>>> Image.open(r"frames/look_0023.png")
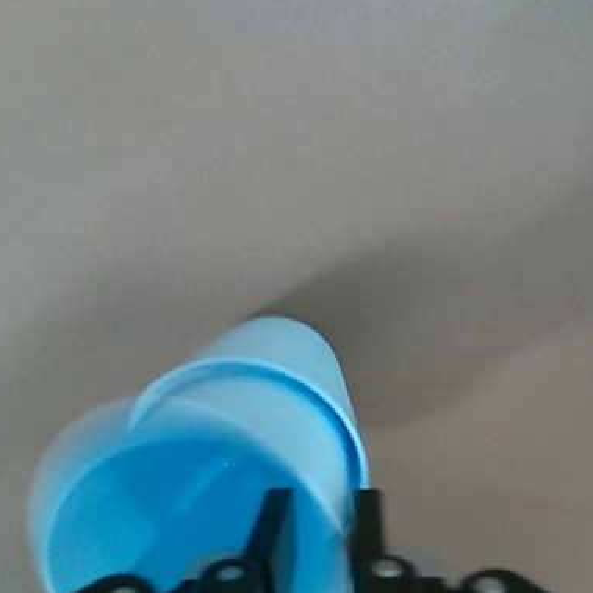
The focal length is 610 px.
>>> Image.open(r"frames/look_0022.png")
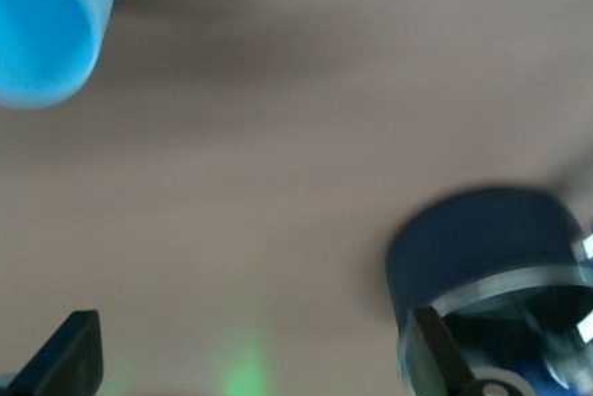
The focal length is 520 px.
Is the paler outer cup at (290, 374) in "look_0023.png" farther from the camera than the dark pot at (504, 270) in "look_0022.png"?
no
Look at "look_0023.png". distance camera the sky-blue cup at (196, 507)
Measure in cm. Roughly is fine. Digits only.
18
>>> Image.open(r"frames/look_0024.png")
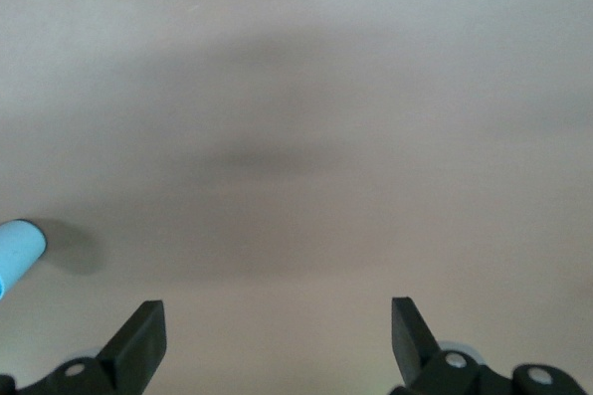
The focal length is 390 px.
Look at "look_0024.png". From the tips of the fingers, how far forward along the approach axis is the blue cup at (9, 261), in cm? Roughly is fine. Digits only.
27
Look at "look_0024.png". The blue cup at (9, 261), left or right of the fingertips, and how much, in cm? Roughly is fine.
left: 33
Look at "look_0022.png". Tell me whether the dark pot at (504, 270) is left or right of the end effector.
right
